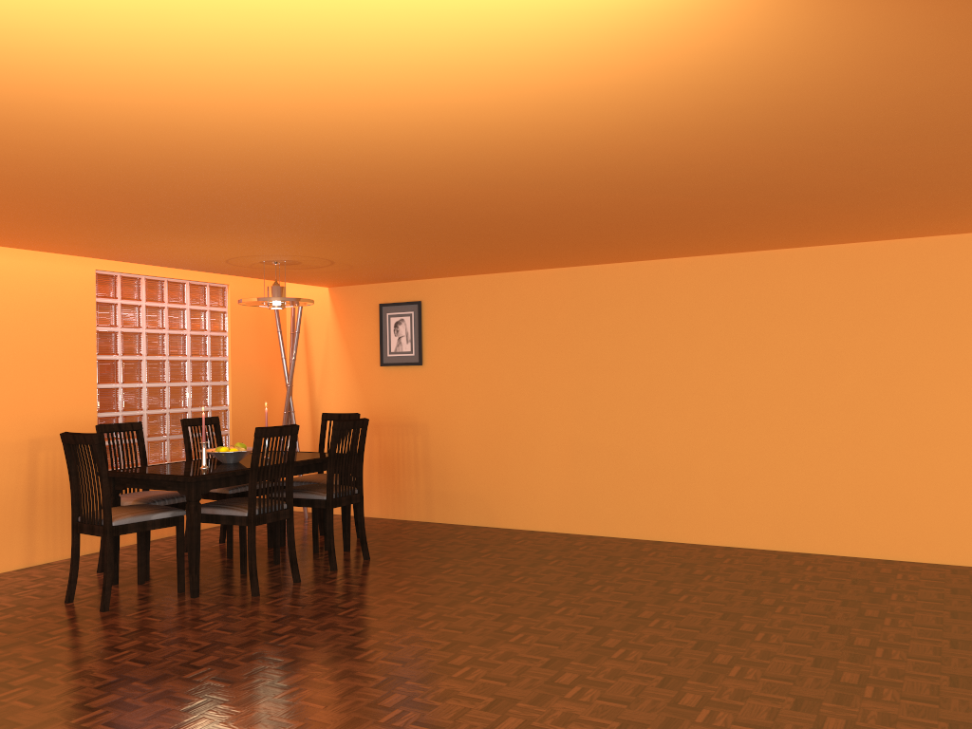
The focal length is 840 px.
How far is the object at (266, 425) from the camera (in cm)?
486.2
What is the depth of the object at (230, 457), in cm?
461.4
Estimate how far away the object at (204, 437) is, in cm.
434.8
